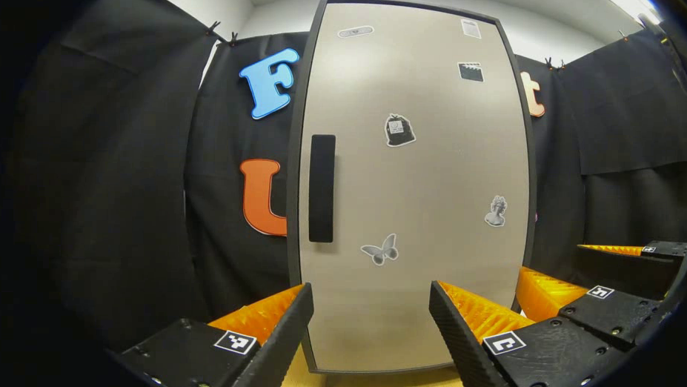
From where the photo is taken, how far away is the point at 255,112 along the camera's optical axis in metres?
0.819

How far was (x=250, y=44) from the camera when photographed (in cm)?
85.4

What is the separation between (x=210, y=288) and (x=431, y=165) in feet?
3.150

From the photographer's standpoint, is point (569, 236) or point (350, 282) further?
point (569, 236)

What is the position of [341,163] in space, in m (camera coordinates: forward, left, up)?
(0.306, 0.003, 0.044)

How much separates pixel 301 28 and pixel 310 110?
0.978 meters

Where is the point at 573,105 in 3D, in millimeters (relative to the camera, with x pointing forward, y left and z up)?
(621, -1044, 454)

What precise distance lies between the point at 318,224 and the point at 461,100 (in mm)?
286

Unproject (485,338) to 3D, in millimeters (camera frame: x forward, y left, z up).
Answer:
(67, -54, -69)

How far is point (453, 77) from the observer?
29.8cm

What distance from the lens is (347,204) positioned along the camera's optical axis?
30.3cm

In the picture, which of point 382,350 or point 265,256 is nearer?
point 382,350

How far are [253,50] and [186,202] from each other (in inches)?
31.33

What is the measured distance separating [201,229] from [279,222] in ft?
1.133

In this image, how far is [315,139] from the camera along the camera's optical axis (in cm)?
28.2

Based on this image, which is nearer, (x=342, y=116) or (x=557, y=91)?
(x=342, y=116)

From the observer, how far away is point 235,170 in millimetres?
788

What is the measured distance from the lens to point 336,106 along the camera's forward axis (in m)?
0.308

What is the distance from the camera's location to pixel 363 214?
0.303m

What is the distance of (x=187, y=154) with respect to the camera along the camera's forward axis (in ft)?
2.586

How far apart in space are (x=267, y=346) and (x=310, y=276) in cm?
23.4
